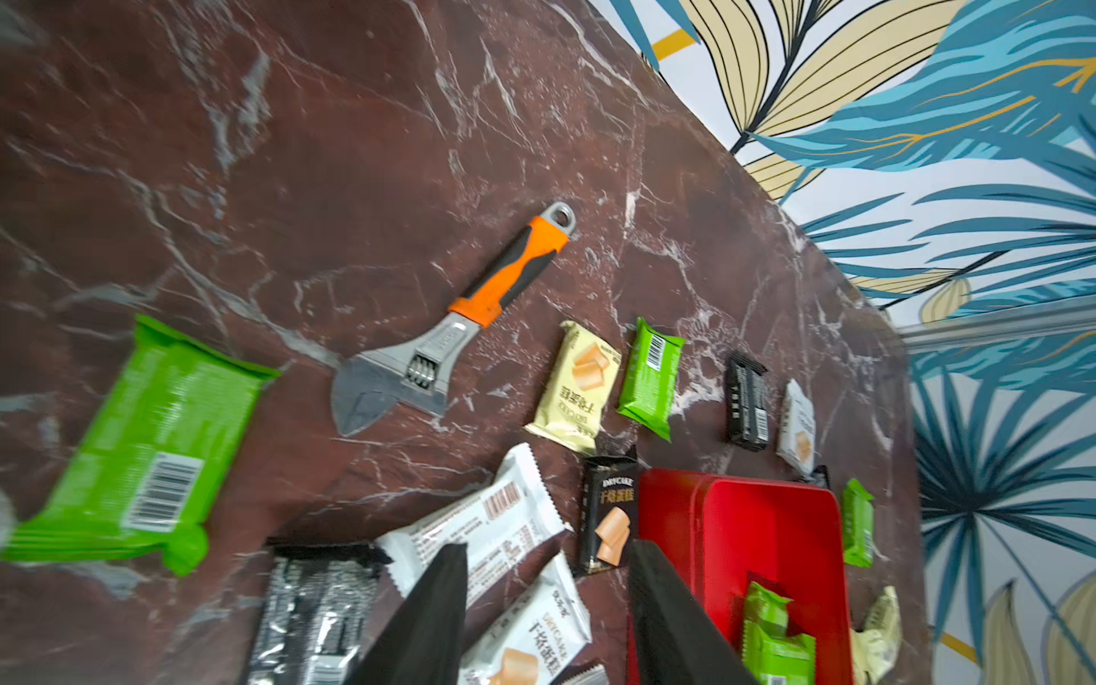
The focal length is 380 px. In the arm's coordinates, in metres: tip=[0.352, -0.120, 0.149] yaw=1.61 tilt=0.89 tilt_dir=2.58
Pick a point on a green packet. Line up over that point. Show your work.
Green packet: at (135, 493)
Spot straight below the gripper: (401, 494)
Gap right in the image ≈ -0.100 m
Gap up in the image ≈ 0.009 m
Image right, in the arm's axes = (cos(yaw), sin(yaw)) = (cos(1.61), sin(1.61)) = (-0.039, 0.999)
Image up, in the arm's axes = (-sin(yaw), cos(yaw)) = (-0.999, -0.039)
Move = gap right × image right + gap up × image up = -0.100 × (-0.039, 0.999) + 0.009 × (-0.999, -0.039) = (-0.005, -0.100) m
Target = tip + move = (0.352, -0.120) + (-0.005, -0.100) = (0.347, -0.220) m
Distance to move = √((-0.005)² + (-0.100)²) = 0.100 m
Lined up before moving (within 0.02 m)? 0.100 ≥ 0.02, so no
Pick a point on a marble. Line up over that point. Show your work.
Marble: at (275, 169)
Spot straight below the gripper: (401, 494)
Gap right in the image ≈ -0.074 m
Gap up in the image ≈ 0.152 m
Image right, in the arm's axes = (cos(yaw), sin(yaw)) = (cos(1.61), sin(1.61)) = (-0.039, 0.999)
Image up, in the arm's axes = (-sin(yaw), cos(yaw)) = (-0.999, -0.039)
Move = gap right × image right + gap up × image up = -0.074 × (-0.039, 0.999) + 0.152 × (-0.999, -0.039) = (-0.149, -0.080) m
Target = tip + move = (0.352, -0.120) + (-0.149, -0.080) = (0.203, -0.200) m
Distance to move = √((-0.149)² + (-0.080)²) = 0.169 m
Lined up before moving (within 0.02 m)? 0.169 ≥ 0.02, so no
